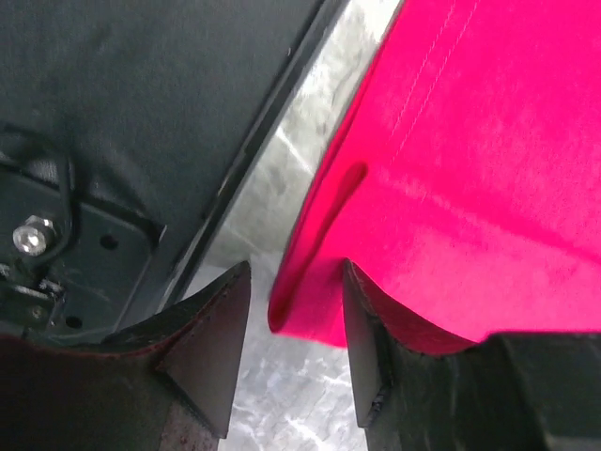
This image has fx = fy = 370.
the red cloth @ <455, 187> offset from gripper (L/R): 2.5 in to the right
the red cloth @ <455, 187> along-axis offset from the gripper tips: 0.8 in
